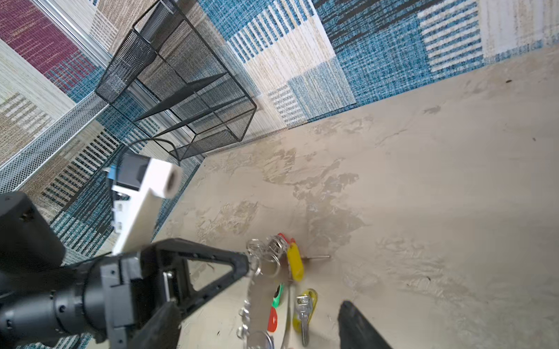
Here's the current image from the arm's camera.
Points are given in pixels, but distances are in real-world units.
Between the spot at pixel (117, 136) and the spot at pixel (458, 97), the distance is 87.8 cm.
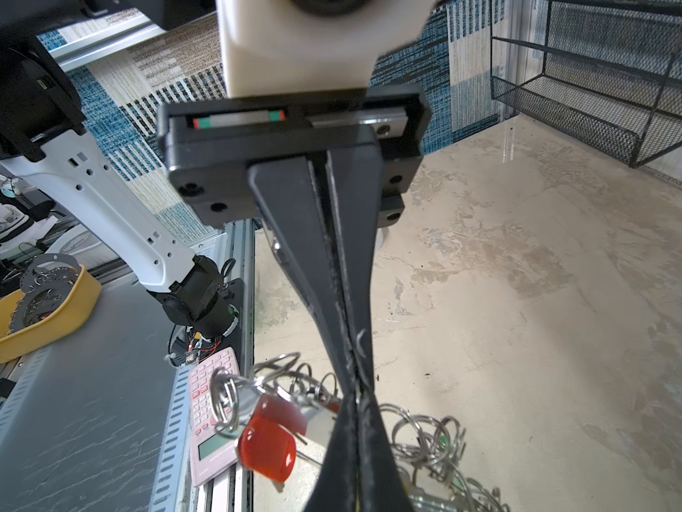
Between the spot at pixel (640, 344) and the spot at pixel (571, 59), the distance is 50.8 cm.
